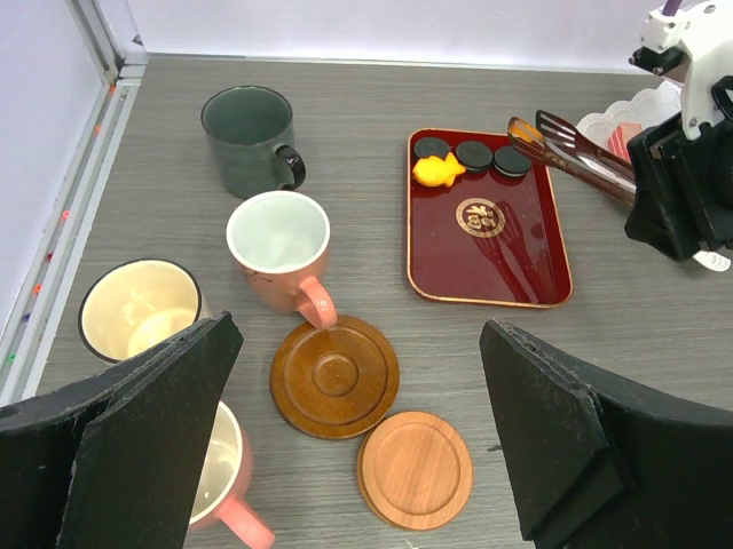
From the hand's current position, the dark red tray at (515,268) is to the right.
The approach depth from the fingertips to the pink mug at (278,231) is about 21.0 cm.
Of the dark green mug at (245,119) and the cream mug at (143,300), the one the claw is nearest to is the cream mug.
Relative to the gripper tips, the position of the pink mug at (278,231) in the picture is higher.
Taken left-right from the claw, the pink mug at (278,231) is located 7.5 cm to the left.
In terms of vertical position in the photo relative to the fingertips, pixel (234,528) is further down.
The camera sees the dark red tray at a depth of 47.3 cm.
